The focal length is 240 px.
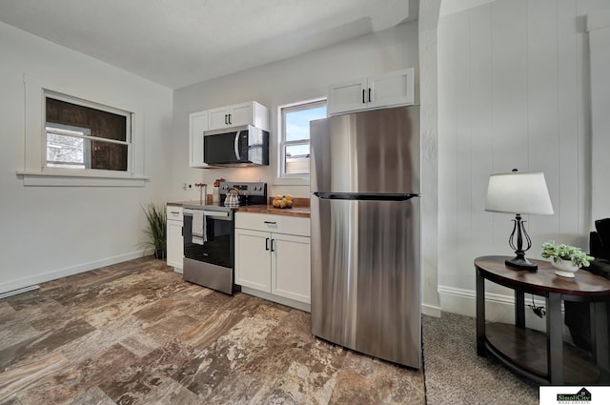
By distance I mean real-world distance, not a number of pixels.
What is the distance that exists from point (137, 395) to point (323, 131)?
6.26 feet

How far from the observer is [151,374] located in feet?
4.67

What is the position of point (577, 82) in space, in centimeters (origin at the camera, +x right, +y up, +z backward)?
(200, 88, -173)

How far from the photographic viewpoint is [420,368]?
1478mm

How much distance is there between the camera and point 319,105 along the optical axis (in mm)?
2850

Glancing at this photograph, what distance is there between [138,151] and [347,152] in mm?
3506

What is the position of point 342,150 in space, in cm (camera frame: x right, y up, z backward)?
(26, 36, -160)

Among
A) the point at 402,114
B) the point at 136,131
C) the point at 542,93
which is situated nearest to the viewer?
the point at 402,114

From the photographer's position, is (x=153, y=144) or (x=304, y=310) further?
(x=153, y=144)

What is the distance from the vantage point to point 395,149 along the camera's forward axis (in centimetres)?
146

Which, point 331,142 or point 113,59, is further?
point 113,59

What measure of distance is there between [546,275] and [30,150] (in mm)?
4681

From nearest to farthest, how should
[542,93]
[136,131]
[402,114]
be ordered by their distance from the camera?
[402,114]
[542,93]
[136,131]

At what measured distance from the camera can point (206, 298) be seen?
242 cm

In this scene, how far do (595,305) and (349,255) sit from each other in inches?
48.3

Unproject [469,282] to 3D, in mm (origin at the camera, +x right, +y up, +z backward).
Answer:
(1438, -700, -2061)

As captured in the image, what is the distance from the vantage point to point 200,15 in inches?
88.8

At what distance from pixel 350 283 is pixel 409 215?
599mm

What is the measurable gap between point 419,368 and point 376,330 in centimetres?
32

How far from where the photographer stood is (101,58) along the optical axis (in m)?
3.09

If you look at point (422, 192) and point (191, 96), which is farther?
point (191, 96)

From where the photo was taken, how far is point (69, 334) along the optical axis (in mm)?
1808

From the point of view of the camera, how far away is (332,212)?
164cm
